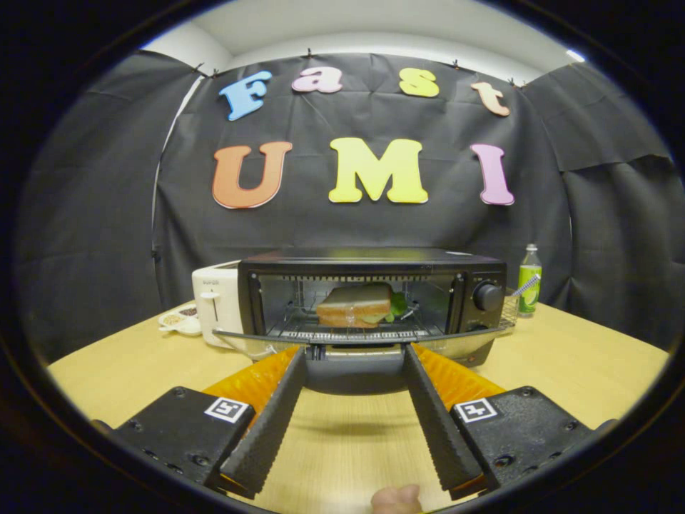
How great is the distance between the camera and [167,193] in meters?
0.742

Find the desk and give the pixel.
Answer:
(572, 357)

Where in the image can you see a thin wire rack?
[351,330]

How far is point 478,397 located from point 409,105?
1.130 metres

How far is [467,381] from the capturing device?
0.086 meters

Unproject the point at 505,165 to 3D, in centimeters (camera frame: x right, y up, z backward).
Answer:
(67.0, 45.1, -72.9)

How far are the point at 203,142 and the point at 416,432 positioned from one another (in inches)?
48.06

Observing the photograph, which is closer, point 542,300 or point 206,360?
point 206,360

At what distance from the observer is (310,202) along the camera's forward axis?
78.2cm

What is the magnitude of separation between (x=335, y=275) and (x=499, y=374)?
0.302 metres

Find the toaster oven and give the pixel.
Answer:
(371,300)

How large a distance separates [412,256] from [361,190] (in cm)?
54.8

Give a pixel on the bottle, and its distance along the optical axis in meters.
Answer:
(526, 272), 0.439 meters

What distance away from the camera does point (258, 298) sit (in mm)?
267

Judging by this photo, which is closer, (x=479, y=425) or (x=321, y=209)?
(x=479, y=425)

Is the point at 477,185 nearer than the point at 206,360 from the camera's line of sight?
No

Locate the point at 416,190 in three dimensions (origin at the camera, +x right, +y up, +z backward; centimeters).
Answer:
(25.9, 27.5, -77.2)

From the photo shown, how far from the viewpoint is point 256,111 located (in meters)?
0.798

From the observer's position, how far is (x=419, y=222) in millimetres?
761

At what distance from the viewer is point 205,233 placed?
2.496 feet

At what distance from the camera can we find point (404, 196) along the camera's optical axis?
2.536ft
